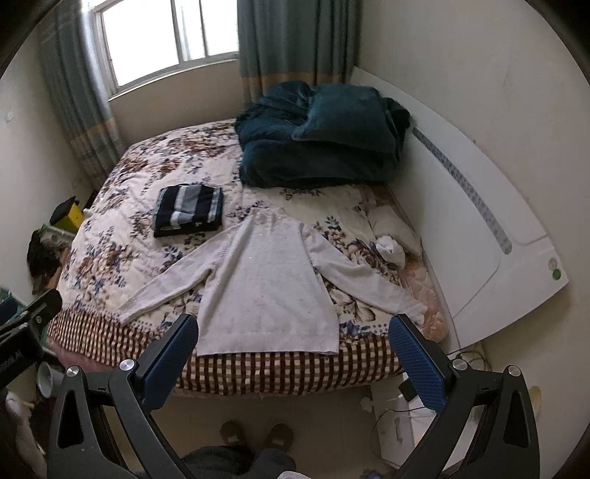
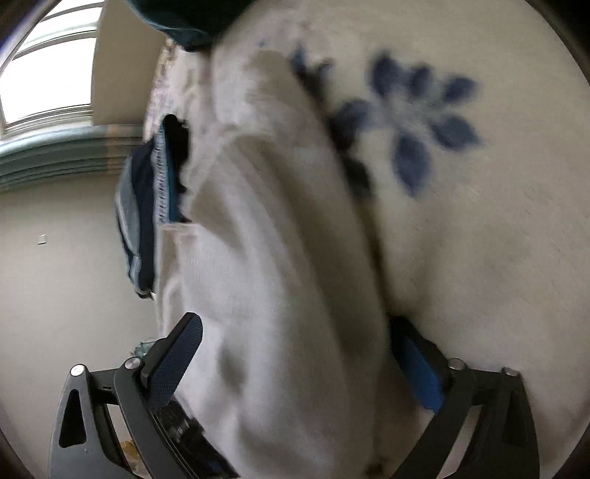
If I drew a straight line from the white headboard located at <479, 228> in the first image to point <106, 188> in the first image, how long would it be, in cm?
~209.5 cm.
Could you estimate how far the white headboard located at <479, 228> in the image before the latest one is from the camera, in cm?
~55.4 cm.
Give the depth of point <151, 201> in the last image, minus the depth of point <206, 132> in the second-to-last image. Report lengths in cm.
-110.9 cm.
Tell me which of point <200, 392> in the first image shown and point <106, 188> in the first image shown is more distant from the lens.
Point <106, 188> in the first image shown.
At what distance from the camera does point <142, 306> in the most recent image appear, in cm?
~159.2 cm.
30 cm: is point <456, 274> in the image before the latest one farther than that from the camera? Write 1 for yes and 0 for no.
1
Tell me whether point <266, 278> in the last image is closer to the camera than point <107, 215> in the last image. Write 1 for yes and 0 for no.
1
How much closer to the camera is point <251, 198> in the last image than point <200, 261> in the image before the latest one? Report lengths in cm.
73.0 cm.
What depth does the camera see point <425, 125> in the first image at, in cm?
~74.9 cm.
